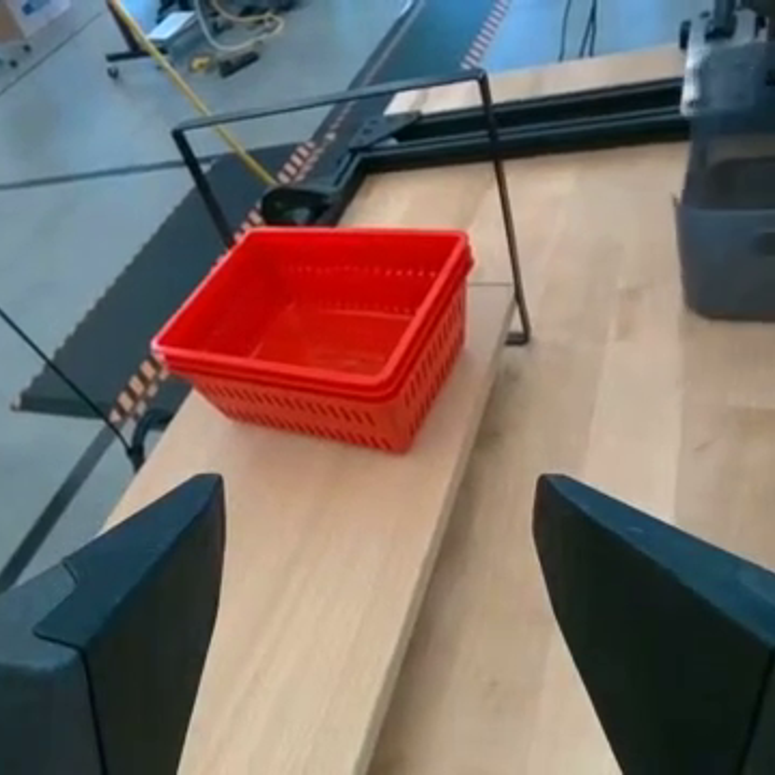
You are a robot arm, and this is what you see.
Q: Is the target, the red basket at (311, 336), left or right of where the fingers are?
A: left
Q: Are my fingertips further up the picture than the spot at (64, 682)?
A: yes
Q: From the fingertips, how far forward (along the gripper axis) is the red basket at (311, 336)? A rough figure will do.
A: 35 cm
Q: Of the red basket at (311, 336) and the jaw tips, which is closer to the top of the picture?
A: the red basket at (311, 336)
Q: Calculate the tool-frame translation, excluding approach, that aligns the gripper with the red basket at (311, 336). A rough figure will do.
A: left 2 cm, down 7 cm
